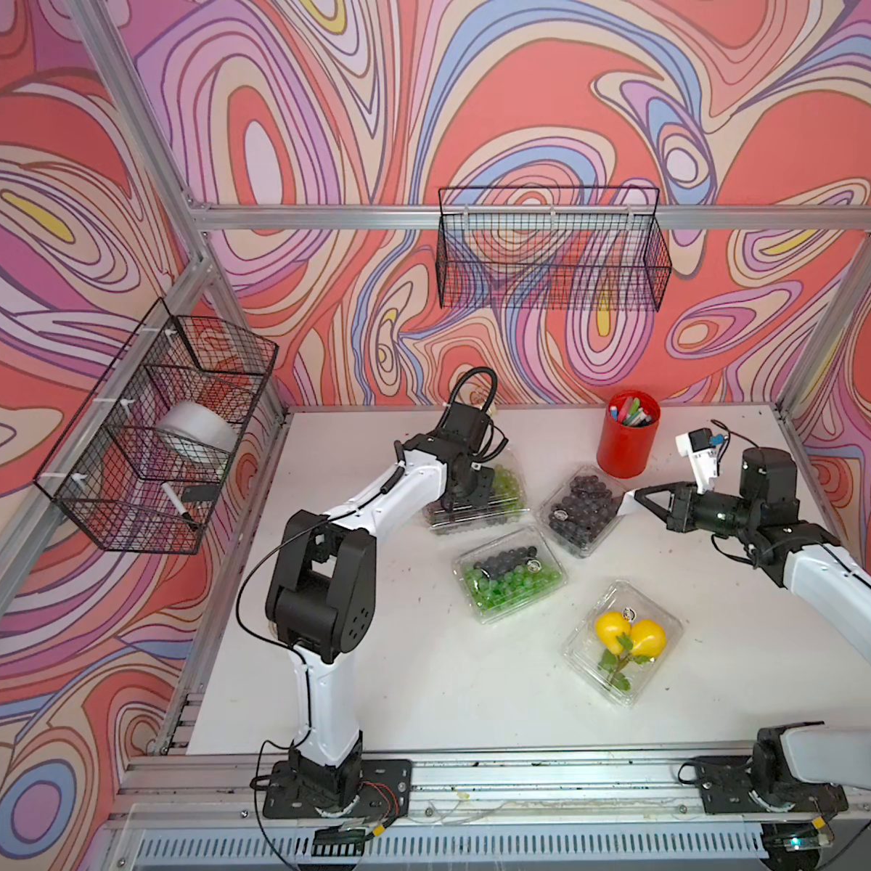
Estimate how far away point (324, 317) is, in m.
1.081
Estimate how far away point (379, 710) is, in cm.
84.1
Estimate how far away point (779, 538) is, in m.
0.622
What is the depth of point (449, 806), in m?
0.739
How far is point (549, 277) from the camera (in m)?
1.025
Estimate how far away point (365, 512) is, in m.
0.560
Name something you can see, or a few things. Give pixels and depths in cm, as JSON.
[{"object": "red plastic cup", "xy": [629, 426], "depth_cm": 104.7}, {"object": "white tape roll in basket", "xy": [200, 424], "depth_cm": 75.4}]
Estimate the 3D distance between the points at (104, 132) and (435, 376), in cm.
66.6
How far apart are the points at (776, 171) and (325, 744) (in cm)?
106.7
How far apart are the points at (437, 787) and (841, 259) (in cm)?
113.1
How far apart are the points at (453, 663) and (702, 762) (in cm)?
40.9
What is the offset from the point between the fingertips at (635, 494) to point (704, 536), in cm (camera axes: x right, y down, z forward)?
8.3, 5.6, -6.7
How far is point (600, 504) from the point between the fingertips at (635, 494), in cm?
16.8
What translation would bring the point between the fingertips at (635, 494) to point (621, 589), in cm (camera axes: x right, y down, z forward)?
-0.8, 16.2, 6.3
